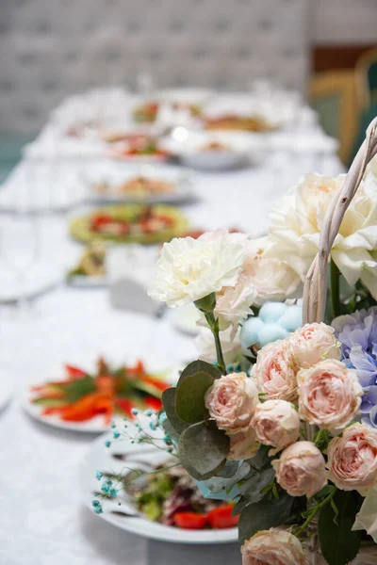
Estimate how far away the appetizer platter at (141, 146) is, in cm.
436.8
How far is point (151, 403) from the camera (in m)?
2.331
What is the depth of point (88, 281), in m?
2.852
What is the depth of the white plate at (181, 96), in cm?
582.1
